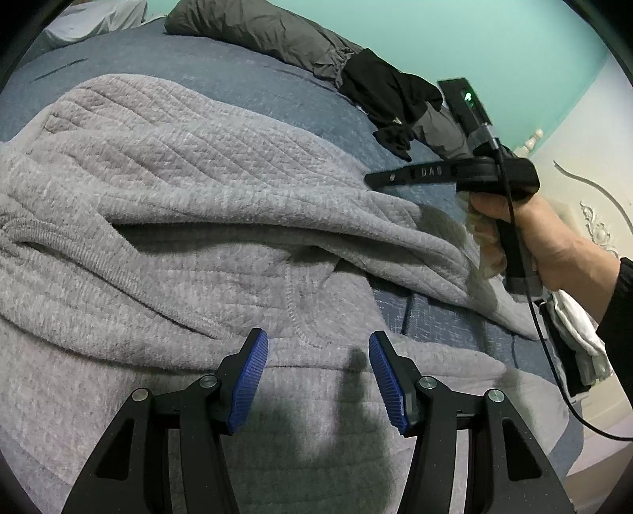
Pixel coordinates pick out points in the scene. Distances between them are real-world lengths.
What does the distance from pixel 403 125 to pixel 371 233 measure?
66.8cm

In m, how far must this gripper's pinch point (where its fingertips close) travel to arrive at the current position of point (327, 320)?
0.013

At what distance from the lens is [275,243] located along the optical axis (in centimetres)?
13.5

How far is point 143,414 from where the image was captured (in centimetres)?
4.9

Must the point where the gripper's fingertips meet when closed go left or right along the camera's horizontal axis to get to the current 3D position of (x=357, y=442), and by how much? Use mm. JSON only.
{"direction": "right", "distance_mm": 22}

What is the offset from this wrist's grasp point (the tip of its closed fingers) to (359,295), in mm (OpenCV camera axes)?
(29, -15, 33)

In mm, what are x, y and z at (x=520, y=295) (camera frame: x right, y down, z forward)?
(194, 27, 170)

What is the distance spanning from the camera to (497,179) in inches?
5.35

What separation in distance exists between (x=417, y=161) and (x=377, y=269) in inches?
20.52

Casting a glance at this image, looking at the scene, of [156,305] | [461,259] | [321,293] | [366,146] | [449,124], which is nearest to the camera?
[156,305]

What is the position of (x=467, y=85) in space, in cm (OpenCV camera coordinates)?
(12.1, -14.6, 12.5)

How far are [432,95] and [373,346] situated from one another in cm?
101.7

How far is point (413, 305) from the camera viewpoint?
19.7 centimetres

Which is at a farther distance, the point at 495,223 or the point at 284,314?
the point at 495,223

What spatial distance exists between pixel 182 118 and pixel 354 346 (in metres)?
0.206

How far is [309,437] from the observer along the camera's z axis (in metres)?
0.098

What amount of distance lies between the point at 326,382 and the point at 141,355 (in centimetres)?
9.2

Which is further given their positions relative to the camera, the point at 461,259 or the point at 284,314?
the point at 461,259

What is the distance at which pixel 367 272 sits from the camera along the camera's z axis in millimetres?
189

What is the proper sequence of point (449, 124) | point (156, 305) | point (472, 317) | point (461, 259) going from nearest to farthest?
point (156, 305) → point (461, 259) → point (472, 317) → point (449, 124)

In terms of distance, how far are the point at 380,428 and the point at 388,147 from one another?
0.504 m

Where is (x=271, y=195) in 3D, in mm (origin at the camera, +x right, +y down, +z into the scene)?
(-21, -34, 109)

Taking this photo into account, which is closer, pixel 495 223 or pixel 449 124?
pixel 495 223

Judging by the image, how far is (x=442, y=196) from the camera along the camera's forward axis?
0.481 m

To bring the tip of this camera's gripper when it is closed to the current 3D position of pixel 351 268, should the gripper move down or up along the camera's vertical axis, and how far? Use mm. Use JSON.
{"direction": "up", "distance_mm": 34}

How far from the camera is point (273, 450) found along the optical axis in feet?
0.281

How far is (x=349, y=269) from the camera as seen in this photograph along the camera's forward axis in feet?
0.562
